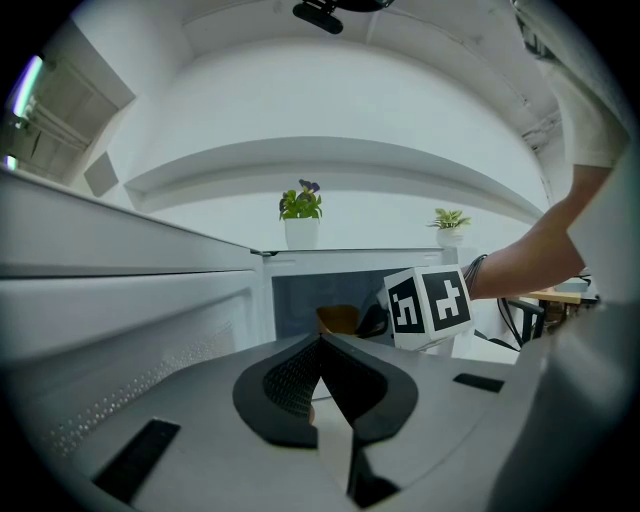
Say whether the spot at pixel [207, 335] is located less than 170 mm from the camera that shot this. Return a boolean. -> true
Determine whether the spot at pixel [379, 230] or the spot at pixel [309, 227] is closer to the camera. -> the spot at pixel [309, 227]
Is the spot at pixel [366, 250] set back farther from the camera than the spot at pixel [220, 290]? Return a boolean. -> true
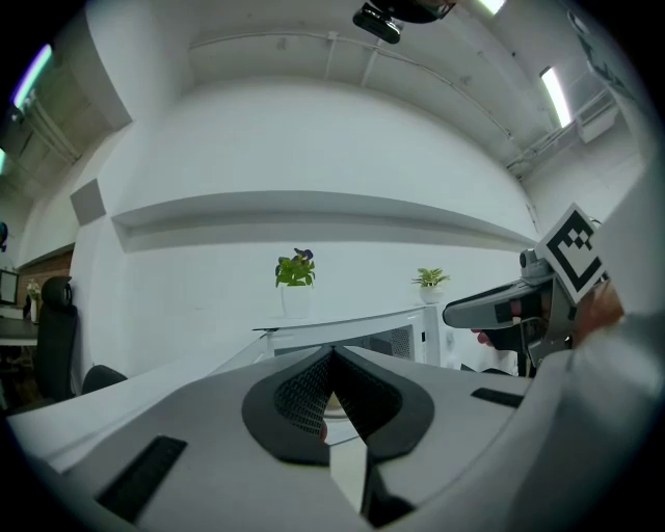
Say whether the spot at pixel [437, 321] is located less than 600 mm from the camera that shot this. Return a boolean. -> true
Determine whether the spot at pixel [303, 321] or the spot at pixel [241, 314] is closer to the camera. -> the spot at pixel [303, 321]
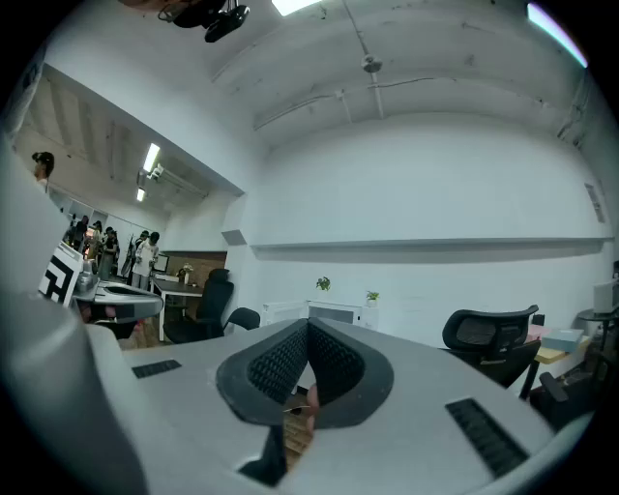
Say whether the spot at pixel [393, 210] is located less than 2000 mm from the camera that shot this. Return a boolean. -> true
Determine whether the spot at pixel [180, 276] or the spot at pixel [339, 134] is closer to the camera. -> the spot at pixel [339, 134]
